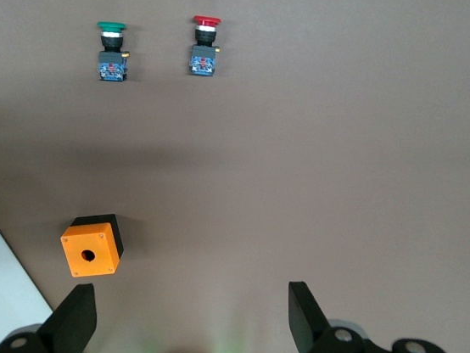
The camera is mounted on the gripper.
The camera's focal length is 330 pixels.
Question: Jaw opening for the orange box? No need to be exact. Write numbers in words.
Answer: nine centimetres

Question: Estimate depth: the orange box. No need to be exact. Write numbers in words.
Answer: fifty-two centimetres

